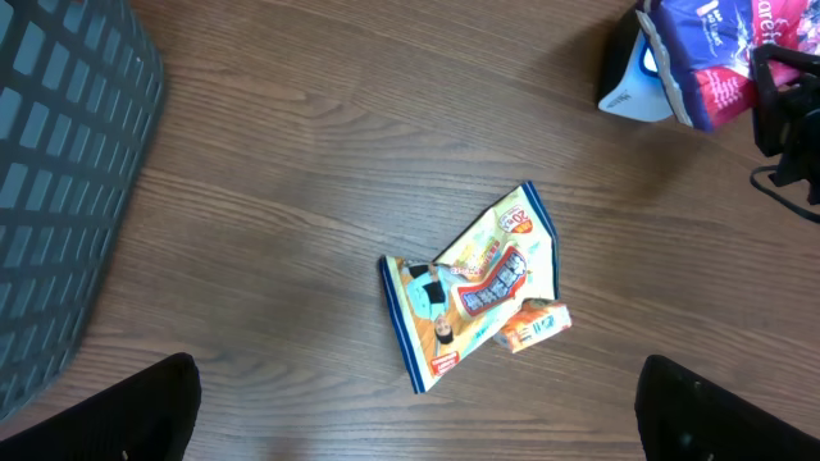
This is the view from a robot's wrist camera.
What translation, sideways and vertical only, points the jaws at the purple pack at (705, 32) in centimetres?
Right 23.9 cm, up 7.0 cm.
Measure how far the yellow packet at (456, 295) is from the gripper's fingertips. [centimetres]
~32.9 cm.
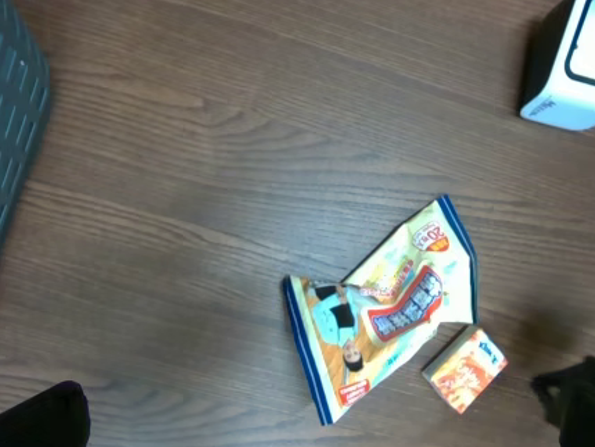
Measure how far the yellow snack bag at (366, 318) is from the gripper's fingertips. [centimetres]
~33.1 cm.
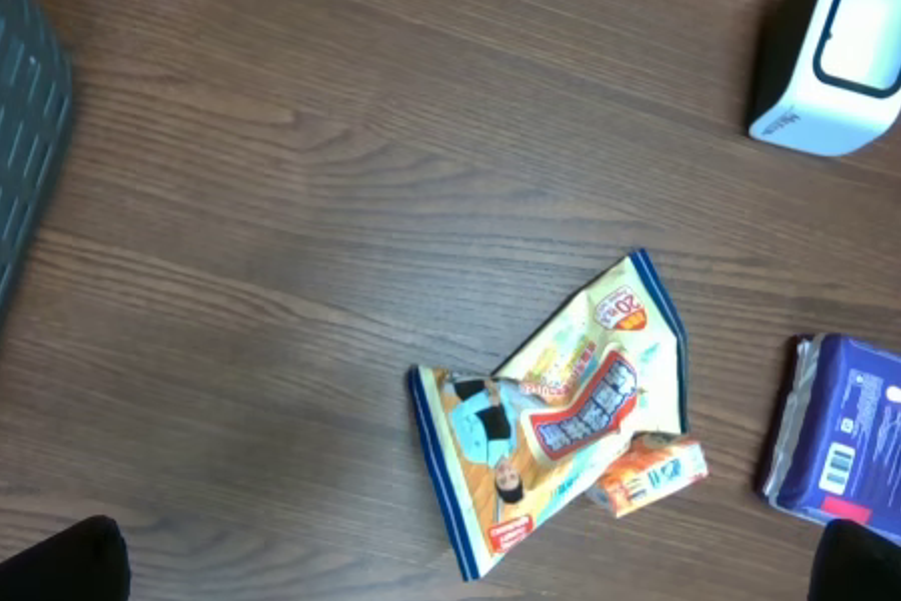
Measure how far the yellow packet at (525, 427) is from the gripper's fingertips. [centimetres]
~32.9 cm.
